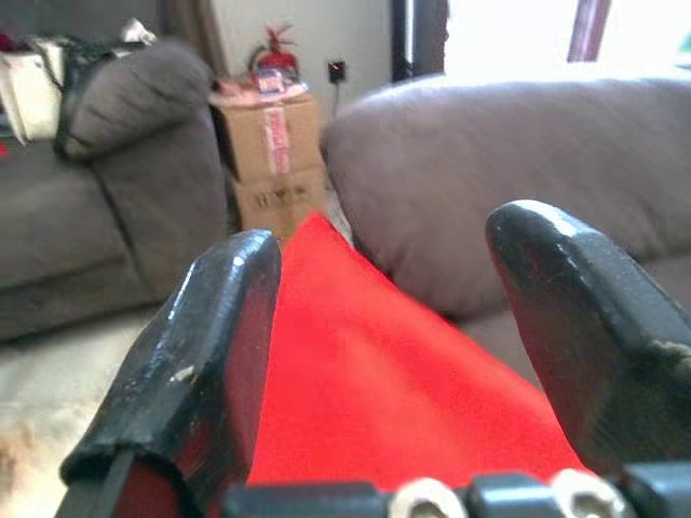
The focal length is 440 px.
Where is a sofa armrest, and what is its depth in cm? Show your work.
Pixel: (123, 105)
Opposite edges: (61, 127), (205, 66)
Apparent span = sqrt((205 - 61)^2 + (127 - 66)^2) = 156 px
Actual span: about 28.5 cm
Distance = focal length * actual span / apparent span = 440 * 28.5 / 156 = 80.4 cm
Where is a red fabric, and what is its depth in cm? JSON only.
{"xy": [382, 396], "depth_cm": 25.3}
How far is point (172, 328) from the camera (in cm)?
6.1
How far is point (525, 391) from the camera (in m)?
0.223
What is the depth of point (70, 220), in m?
0.829
